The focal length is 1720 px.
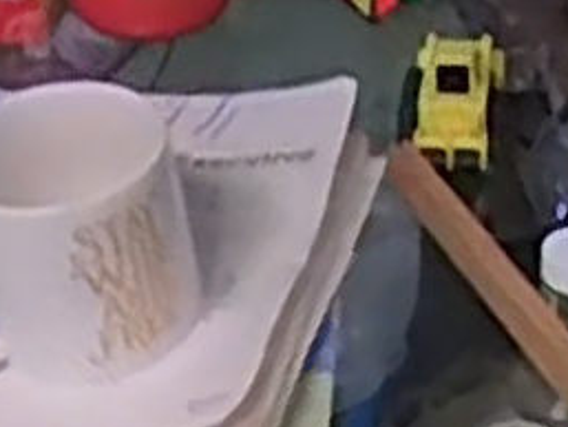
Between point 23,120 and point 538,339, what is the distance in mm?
236

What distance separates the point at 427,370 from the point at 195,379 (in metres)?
0.516

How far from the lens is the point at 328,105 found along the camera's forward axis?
0.851m

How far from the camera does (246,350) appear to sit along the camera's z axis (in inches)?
28.38

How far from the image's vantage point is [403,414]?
1.176 metres

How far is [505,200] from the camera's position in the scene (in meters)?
0.860

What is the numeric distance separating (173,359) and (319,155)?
146mm

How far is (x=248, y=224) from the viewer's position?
2.613 feet

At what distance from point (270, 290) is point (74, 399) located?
98mm

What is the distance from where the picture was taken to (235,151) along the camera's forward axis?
84.4cm

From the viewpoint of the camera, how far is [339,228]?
81.1 cm

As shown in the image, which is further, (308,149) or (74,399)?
(308,149)

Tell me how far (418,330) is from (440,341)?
0.018 m

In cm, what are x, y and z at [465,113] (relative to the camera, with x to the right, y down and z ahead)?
(9.2, -5.1, 87.5)

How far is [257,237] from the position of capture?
2.584 feet

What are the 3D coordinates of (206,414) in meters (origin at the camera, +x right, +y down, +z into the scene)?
(-0.030, 0.079, 0.685)

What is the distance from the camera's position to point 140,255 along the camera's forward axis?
0.694 metres

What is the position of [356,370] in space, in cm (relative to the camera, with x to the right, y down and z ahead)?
(5.1, 11.0, 120.4)

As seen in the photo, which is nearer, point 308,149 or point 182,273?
point 182,273
